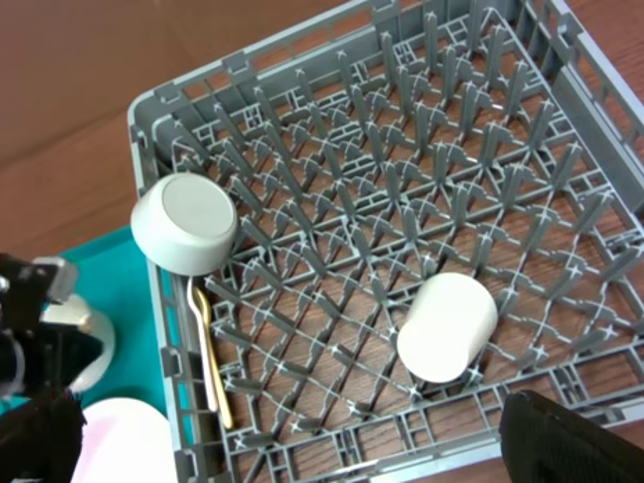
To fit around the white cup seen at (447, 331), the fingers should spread 6.3cm.
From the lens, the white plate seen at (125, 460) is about 50.7cm away.
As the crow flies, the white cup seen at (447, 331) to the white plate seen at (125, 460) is 38.8cm.
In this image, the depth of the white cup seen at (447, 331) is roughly 34.9cm.
